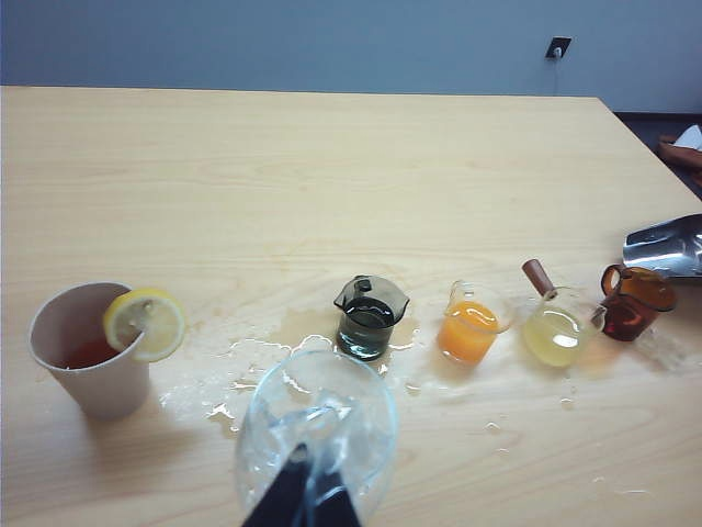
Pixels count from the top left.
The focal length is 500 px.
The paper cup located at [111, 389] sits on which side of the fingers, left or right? Left.
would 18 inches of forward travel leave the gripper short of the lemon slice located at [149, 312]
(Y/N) N.
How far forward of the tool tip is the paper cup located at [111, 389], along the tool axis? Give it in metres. 0.199 metres.
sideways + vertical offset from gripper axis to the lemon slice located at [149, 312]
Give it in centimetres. Left by 13.9 centimetres and down by 11.7 centimetres.
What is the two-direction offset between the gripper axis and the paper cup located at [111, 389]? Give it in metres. Left by 0.167 metres and down by 0.167 metres.
